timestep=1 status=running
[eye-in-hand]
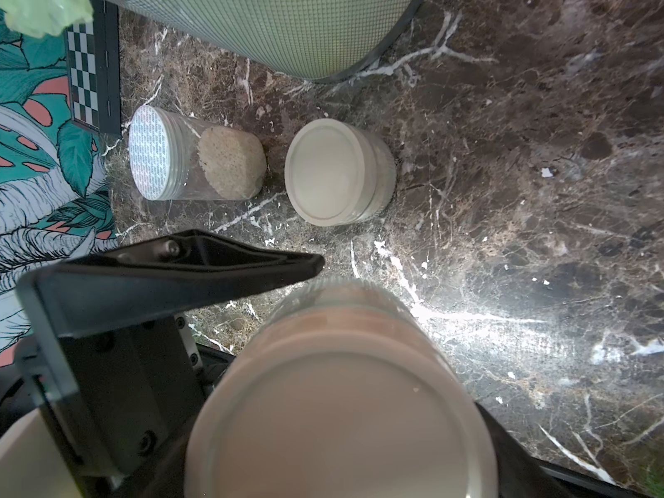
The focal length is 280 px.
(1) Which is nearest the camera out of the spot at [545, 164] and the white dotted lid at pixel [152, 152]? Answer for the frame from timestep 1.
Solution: Looking at the spot at [545, 164] and the white dotted lid at pixel [152, 152], the camera sits closer to the spot at [545, 164].
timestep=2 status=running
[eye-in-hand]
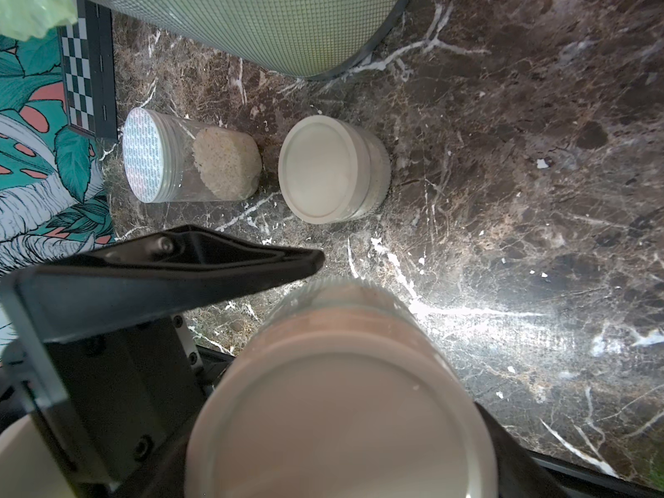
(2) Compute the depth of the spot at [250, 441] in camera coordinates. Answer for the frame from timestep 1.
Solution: The depth of the spot at [250, 441] is 6.7cm.
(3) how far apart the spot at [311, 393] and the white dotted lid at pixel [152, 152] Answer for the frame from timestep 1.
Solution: A straight line from the spot at [311, 393] to the white dotted lid at pixel [152, 152] would be 29.3cm long.
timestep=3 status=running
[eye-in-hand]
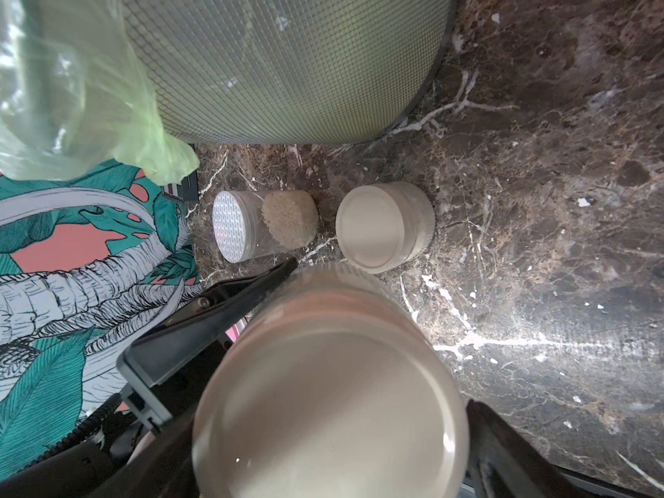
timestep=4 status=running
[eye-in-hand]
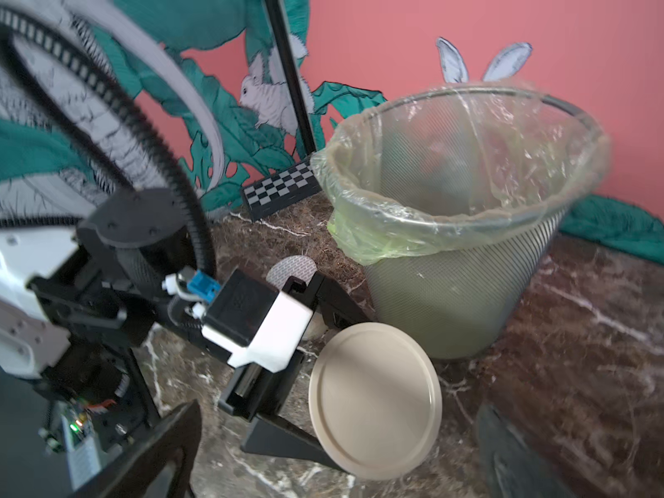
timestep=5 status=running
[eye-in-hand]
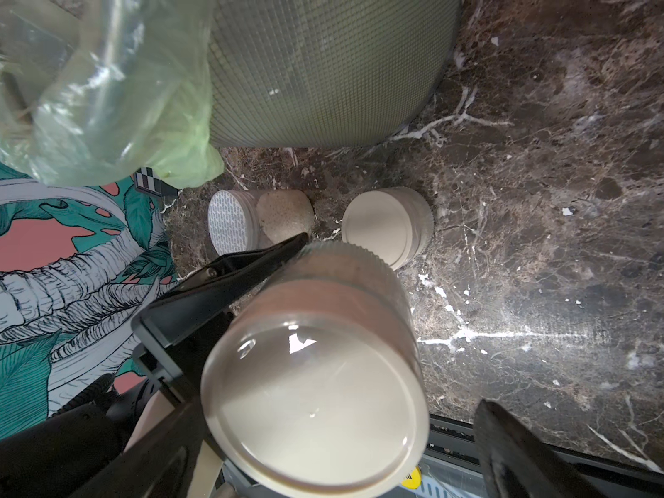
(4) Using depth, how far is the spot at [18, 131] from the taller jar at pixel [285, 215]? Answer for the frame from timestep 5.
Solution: The 3D distance between the spot at [18, 131] and the taller jar at pixel [285, 215] comes to 24.1cm.
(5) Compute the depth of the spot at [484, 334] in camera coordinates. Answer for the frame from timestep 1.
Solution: Looking through the camera, the spot at [484, 334] is about 24.8cm away.
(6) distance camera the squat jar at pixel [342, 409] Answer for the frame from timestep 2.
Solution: In camera coordinates, the squat jar at pixel [342, 409] has a depth of 6.5cm.
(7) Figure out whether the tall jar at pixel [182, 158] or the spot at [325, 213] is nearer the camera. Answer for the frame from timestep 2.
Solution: Between the spot at [325, 213] and the tall jar at pixel [182, 158], the one more in the foreground is the spot at [325, 213].
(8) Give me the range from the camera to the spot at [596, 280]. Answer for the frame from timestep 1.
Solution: The spot at [596, 280] is at a depth of 20.1cm.
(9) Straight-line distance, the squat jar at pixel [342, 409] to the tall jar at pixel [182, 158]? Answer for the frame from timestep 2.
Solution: From the squat jar at pixel [342, 409] to the tall jar at pixel [182, 158] it is 28.3cm.
